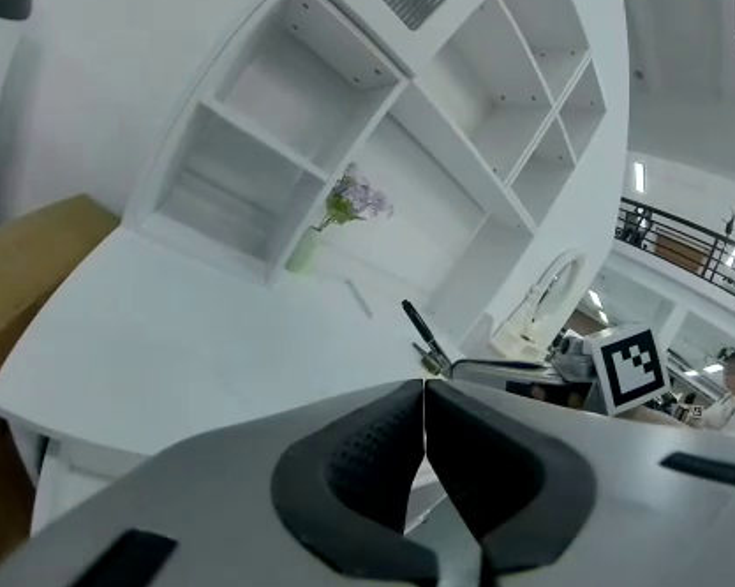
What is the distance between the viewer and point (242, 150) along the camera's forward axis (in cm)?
59.7

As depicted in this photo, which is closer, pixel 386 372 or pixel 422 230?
pixel 386 372

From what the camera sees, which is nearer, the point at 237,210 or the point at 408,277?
the point at 237,210

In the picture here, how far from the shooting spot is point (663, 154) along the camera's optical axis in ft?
7.749

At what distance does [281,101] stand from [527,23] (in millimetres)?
911

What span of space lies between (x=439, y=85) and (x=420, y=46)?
0.360 m

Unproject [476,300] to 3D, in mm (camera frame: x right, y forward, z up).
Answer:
(418, 972, -35)

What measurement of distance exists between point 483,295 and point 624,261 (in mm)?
4478

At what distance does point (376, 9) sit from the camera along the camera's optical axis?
0.314 meters

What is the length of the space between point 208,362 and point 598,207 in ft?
7.566

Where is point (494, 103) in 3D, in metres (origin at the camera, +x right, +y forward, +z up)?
(0.435, 0.731, 0.685)

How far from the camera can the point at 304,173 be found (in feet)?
2.210

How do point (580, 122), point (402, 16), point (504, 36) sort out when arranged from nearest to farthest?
point (402, 16)
point (504, 36)
point (580, 122)

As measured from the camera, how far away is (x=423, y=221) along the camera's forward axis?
92.2 cm

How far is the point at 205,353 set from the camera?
1.071ft

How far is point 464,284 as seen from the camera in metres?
1.036

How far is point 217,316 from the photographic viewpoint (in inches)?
15.69

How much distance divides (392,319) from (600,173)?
1768 millimetres

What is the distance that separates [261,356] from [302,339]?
0.108 metres

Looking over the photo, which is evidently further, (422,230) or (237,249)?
(422,230)

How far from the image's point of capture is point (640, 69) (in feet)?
6.487

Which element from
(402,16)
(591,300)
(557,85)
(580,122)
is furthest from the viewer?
(591,300)

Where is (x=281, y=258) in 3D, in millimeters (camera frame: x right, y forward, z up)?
(-177, 542, 69)
